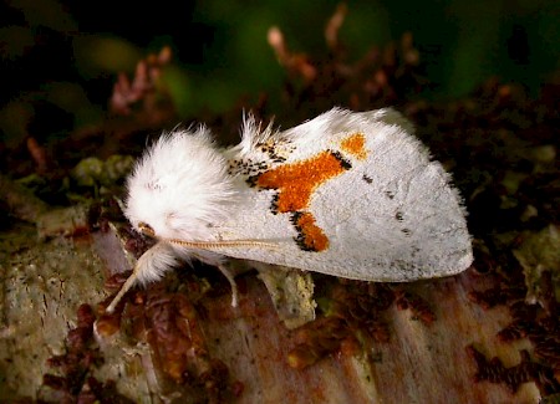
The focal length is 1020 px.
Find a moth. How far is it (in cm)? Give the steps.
Location: (301, 200)
Edges: (127, 198), (463, 208)
Apparent span = sqrt((463 - 127)^2 + (208 - 198)^2) = 336 px
True span: about 2.0 cm
Depth = focal length * true span / apparent span = 1020 * 2.0 / 336 = 6.1 cm
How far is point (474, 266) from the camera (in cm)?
5.9
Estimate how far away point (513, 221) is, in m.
0.062
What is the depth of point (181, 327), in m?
0.055
